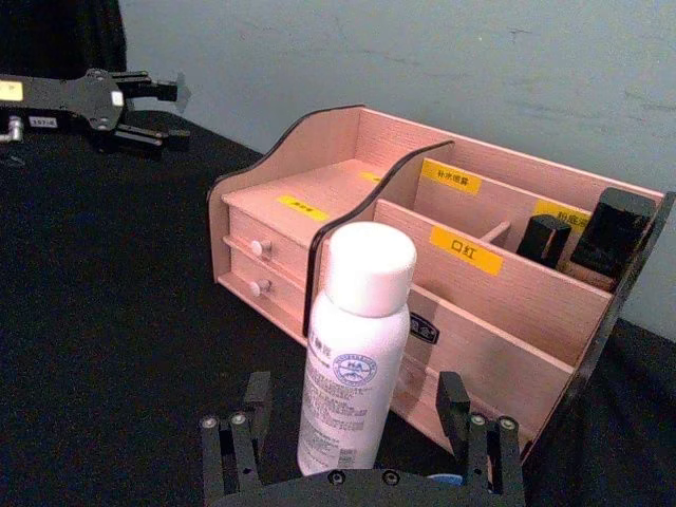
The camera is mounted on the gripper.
What's the range from the camera to the spot at pixel [657, 120]?
13.2 in
What's the camera depth reading for the spot at pixel [293, 369]?
11.6 in
Looking at this photo, what's the depth of the spot at pixel [265, 112]?
25.8 in
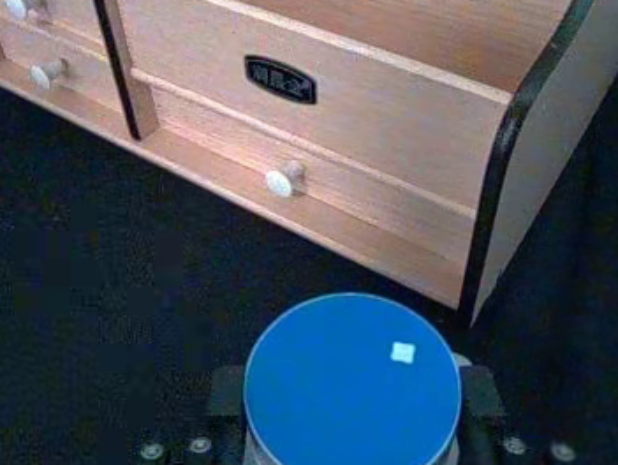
What's the range from the camera to the spot at pixel [425, 448]?
5.6 in
What's the camera depth reading for the spot at pixel [541, 370]?
9.3 in
Looking at this photo, what's the depth of the spot at pixel [460, 185]?
8.7 in
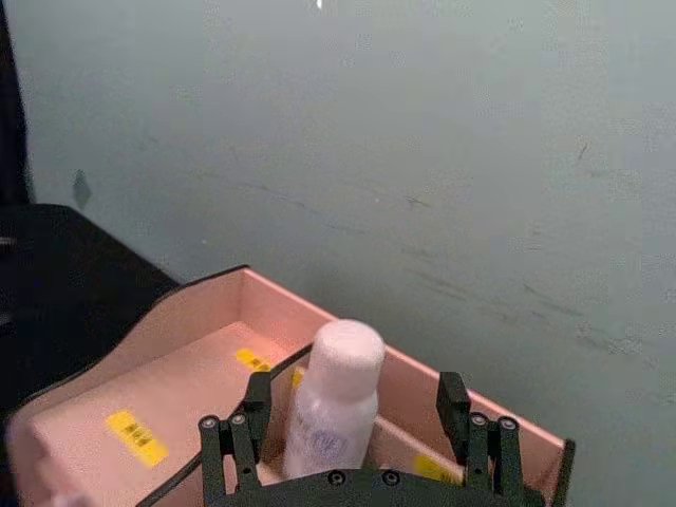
What's the range from the camera to the spot at pixel [568, 380]?
12.1 in
What's the camera depth reading for the spot at pixel [149, 294]?
21.7 in
Looking at this photo, what's the depth of the spot at pixel [218, 343]?
13.9 in
